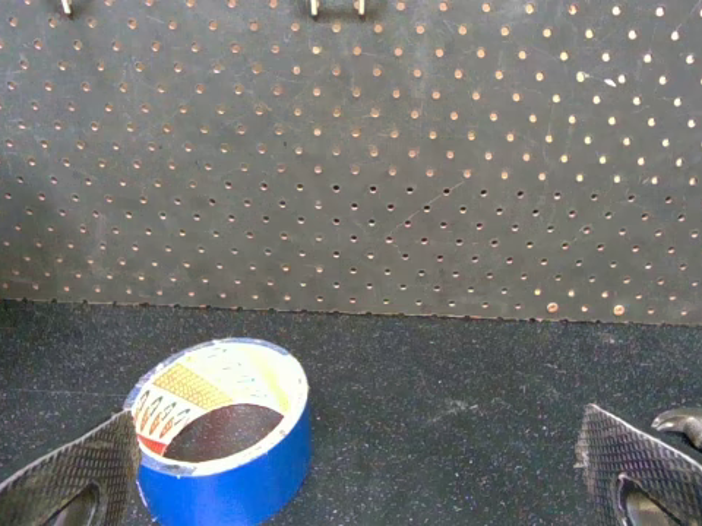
### How far into the scene is pixel x=103, y=260, counting from the camera (mm)? Digits only.
376

### How far into the scene is pixel x=540, y=78, counting from the camera (mm)? Digits only.
293

### How far into the scene is pixel x=410, y=436, counting from the camera (mm)? Digits only.
277

